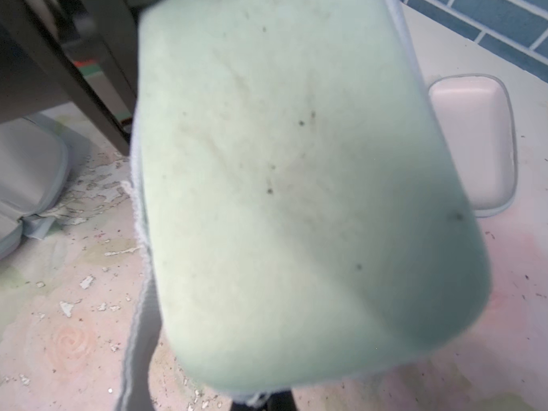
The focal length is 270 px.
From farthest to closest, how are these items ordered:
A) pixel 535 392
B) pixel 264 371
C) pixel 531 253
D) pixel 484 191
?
pixel 484 191 > pixel 531 253 > pixel 535 392 > pixel 264 371

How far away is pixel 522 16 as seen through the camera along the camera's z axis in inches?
15.09

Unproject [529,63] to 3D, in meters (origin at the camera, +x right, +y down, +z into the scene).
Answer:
(0.358, -0.188, 0.403)

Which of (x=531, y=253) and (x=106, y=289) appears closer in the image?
(x=106, y=289)

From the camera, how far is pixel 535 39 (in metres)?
0.387

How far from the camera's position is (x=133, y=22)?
0.216 ft

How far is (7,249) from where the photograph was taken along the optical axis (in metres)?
0.232

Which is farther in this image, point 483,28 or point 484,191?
point 483,28

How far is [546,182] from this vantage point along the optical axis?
0.322 m

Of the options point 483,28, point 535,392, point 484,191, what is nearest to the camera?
point 535,392

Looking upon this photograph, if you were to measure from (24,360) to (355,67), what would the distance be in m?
0.315

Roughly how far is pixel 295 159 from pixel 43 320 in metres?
0.288

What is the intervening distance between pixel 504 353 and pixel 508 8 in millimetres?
414

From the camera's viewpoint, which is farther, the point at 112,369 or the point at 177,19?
the point at 112,369

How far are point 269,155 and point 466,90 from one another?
16.77 inches

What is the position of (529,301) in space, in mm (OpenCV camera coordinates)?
(234, 82, 266)

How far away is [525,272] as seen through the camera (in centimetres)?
27.7

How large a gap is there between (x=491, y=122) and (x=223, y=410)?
0.422 m

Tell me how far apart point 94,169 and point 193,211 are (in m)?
0.299

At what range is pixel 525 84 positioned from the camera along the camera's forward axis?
0.387m

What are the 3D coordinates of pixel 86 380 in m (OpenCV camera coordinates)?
(-0.156, 0.134, 0.213)

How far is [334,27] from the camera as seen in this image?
0.211 feet

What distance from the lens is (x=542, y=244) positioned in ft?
0.955
